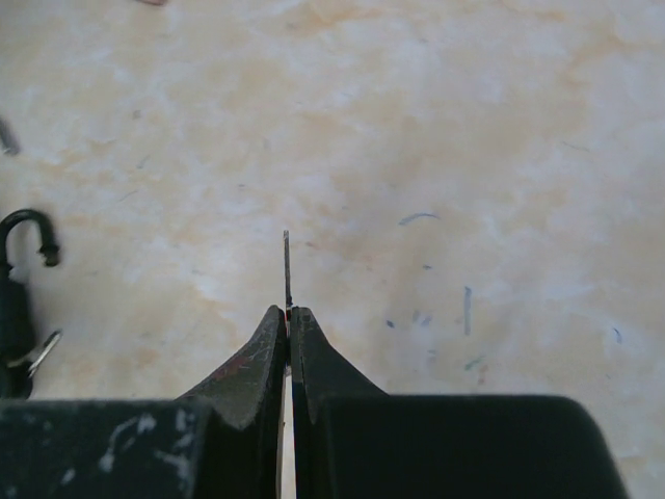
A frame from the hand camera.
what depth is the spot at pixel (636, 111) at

23.3 cm.

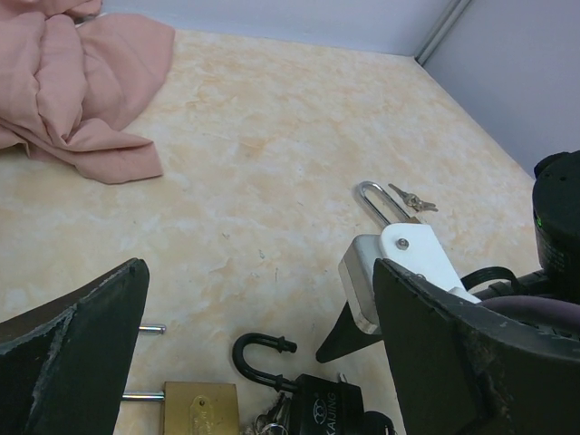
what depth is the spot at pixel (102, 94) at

34.4 cm.

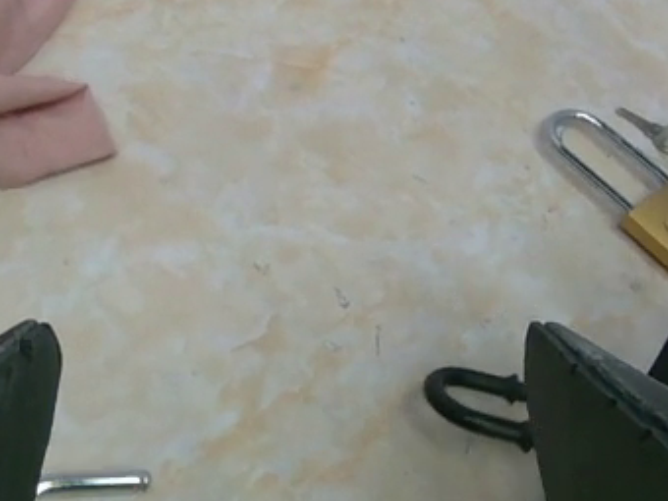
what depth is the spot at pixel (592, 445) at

11.7 cm.

